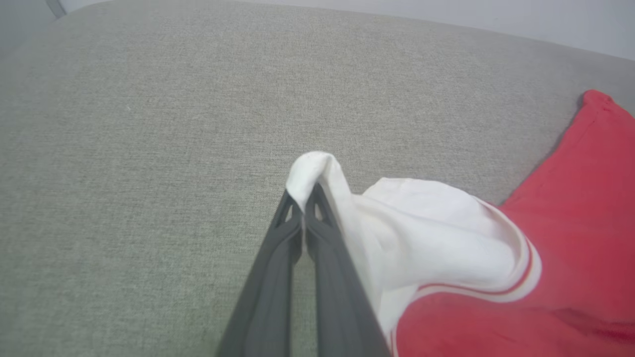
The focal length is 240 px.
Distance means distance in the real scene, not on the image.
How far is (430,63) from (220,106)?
232mm

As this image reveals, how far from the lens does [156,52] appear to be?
0.24m

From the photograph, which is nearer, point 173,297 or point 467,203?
point 173,297

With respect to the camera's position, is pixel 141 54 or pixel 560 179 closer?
pixel 560 179

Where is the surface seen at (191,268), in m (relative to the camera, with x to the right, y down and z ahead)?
(-0.071, 0.056, 0.136)

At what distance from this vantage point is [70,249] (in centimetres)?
13.5

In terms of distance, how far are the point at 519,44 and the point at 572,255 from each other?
1.090 ft

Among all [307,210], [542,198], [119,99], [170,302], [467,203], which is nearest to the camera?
[307,210]

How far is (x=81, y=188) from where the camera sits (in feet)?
0.51

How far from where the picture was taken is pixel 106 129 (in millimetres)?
181

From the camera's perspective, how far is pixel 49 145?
170 millimetres

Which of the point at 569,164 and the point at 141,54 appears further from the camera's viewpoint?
the point at 141,54

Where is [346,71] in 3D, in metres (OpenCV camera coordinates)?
(0.030, -0.101, 0.246)

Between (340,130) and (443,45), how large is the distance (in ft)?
0.71

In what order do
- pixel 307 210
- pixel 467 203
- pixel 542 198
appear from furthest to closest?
pixel 542 198, pixel 467 203, pixel 307 210

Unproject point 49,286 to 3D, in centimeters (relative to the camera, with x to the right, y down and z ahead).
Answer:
(-14.6, 6.4, 12.4)

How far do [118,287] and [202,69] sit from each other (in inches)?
7.46

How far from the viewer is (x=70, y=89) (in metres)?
0.20

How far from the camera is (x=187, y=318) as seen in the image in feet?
0.41

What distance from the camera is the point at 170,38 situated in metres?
0.26

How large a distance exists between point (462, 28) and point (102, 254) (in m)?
0.48

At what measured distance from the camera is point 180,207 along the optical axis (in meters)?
0.15

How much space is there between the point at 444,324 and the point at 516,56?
14.05 inches
